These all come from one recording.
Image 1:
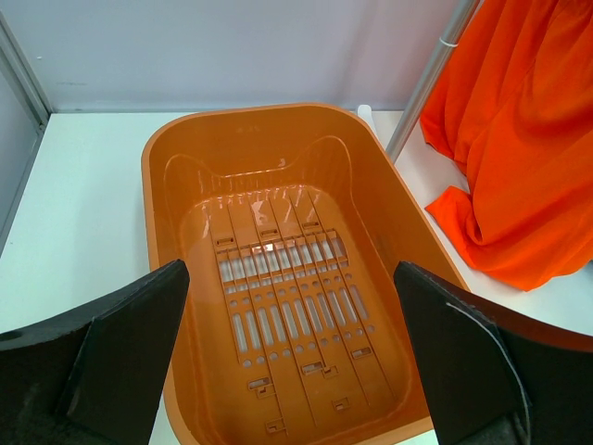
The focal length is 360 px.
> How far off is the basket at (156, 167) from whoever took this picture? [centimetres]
40.5 centimeters
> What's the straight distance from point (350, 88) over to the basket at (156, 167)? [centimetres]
47.1 centimeters
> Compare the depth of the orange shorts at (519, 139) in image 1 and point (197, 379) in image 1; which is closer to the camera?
Point (197, 379) in image 1
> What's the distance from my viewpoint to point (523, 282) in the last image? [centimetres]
50.2 centimeters
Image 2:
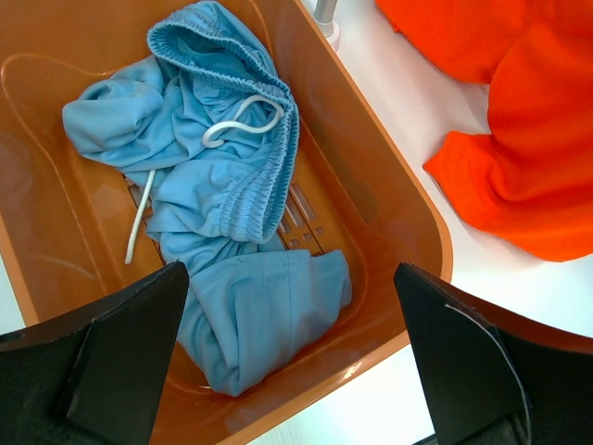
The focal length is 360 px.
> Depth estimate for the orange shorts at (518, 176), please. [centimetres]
41.7 centimeters
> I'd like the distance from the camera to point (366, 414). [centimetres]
36.9 centimeters
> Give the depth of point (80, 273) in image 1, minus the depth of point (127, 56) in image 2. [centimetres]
8.9 centimeters
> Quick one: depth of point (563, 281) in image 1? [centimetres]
55.4 centimeters
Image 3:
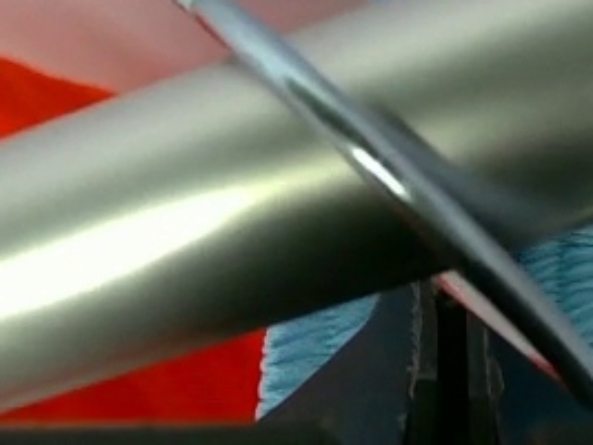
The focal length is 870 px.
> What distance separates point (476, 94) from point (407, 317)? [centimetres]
3.5 centimeters
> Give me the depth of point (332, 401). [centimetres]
8.6 centimeters
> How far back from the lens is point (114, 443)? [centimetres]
3.6 centimeters
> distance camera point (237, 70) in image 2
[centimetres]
36.4 centimeters
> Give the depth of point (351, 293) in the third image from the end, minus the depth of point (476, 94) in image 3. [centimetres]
39.6 centimeters
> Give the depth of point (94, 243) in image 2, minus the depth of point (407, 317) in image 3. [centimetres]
24.1 centimeters
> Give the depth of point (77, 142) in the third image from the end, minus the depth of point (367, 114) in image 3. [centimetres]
51.6 centimeters
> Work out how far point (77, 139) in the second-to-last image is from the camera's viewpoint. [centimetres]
34.5 centimeters
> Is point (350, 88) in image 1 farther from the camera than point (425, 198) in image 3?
Yes
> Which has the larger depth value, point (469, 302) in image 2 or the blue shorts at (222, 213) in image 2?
The blue shorts at (222, 213) in image 2
